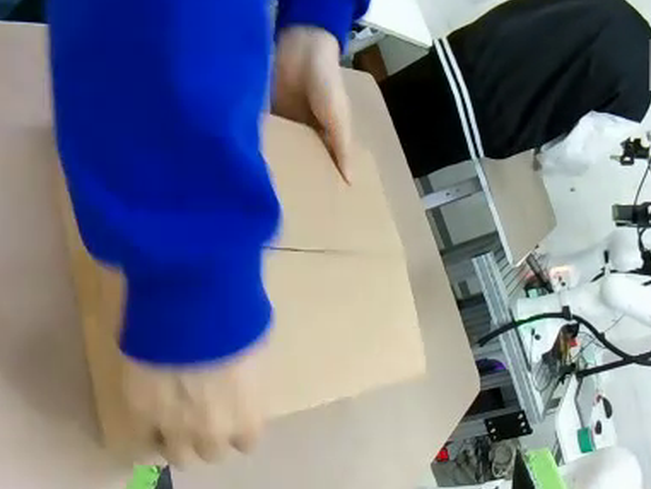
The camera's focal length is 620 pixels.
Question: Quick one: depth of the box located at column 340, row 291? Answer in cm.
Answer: It's about 54.4 cm away.

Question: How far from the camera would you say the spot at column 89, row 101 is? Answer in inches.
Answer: It's roughly 11.0 in from the lens.

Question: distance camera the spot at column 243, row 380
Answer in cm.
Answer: About 36.5 cm.

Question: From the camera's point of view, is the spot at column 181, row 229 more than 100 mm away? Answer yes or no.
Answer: Yes

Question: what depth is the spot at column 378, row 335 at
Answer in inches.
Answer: Its depth is about 22.7 in.

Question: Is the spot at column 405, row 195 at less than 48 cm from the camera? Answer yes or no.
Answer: No

